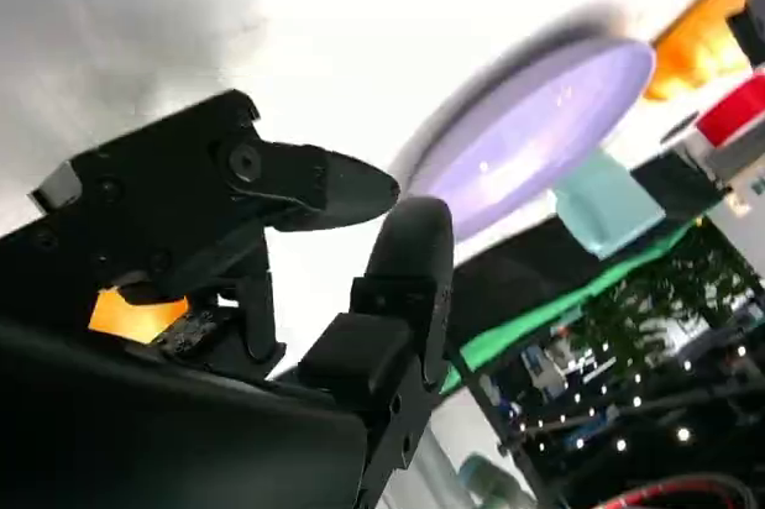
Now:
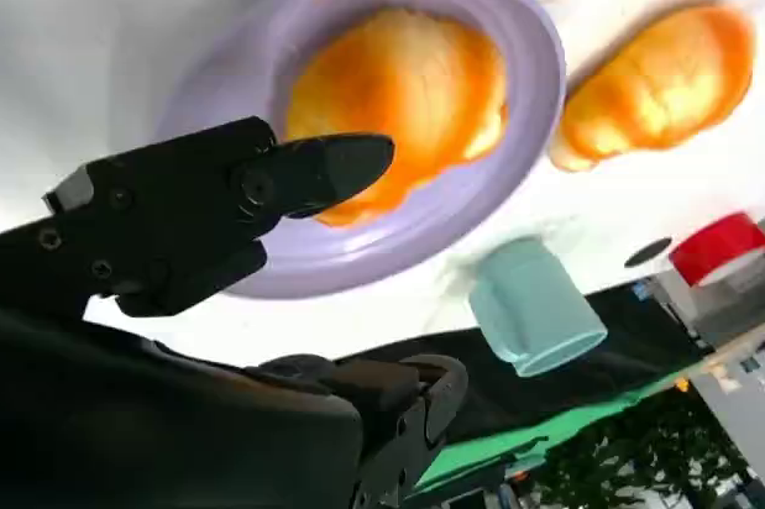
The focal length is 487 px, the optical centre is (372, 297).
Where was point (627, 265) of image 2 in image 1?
[662, 142]
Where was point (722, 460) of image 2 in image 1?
[735, 278]
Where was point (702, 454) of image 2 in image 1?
[716, 277]
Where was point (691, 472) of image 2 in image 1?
[707, 295]
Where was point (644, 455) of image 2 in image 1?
[661, 289]
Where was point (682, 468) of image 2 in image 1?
[699, 294]
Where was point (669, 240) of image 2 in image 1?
[696, 113]
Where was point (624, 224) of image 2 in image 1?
[664, 115]
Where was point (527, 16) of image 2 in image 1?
[640, 48]
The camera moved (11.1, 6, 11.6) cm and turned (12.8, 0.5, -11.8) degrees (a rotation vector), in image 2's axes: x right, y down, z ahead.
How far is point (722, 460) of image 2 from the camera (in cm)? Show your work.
In image 1: (735, 278)
Lens distortion: small
With the camera's turn undone = (735, 278) rotated by (-12.8, -0.5, 11.8) degrees = (725, 464)
Disparity in y = 464 - 460 = 4 px, too small to triangulate
Depth by eye ~ 368.6 cm
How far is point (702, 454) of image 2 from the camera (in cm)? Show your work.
In image 1: (716, 277)
Lens distortion: small
With the camera's turn undone = (716, 277) rotated by (-12.8, -0.5, 11.8) degrees = (706, 459)
Disparity in y = 459 - 454 = 5 px, too small to triangulate
Depth by eye ~ 368.3 cm
